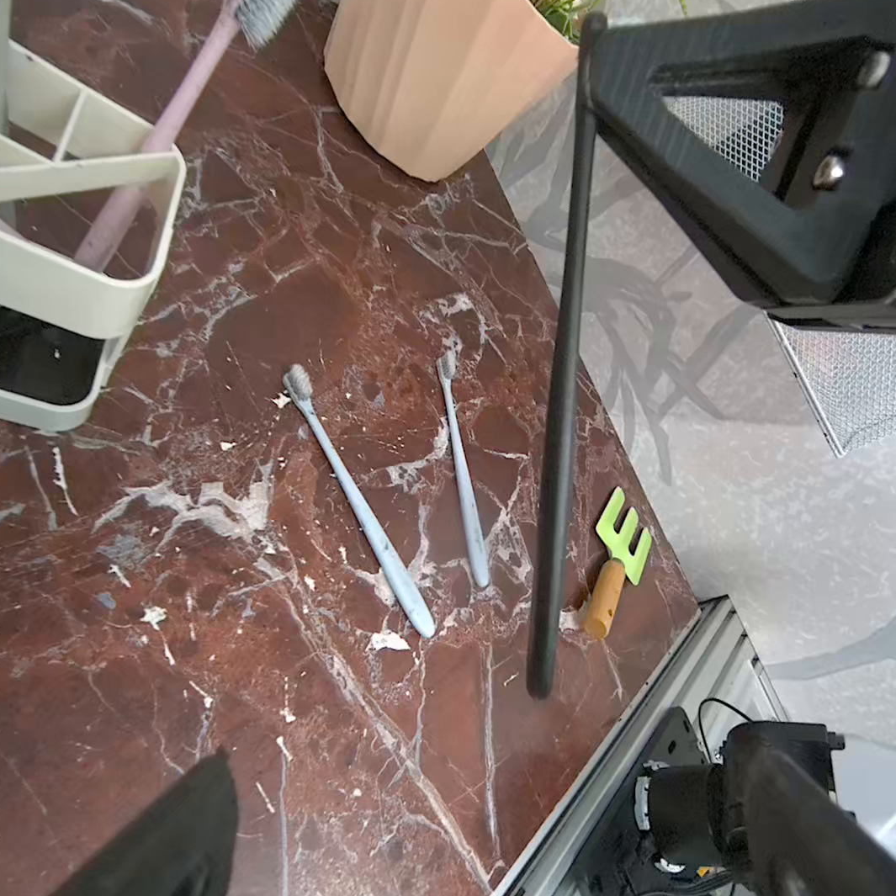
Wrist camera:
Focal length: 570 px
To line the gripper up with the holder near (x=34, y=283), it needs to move 0.15 metres to the left.
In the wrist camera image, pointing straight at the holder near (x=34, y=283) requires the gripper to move up.
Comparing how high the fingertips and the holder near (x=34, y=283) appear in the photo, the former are lower.
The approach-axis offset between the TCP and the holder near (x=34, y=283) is 0.13 metres.
